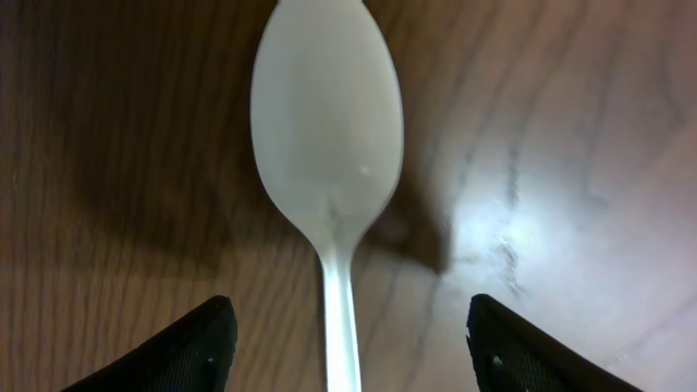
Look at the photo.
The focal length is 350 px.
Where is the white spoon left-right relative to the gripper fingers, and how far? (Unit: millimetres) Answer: left by 4 millimeters
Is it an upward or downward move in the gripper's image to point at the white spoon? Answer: up
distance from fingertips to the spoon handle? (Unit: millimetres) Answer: 18 millimeters
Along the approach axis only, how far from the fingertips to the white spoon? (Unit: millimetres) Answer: 12 millimeters
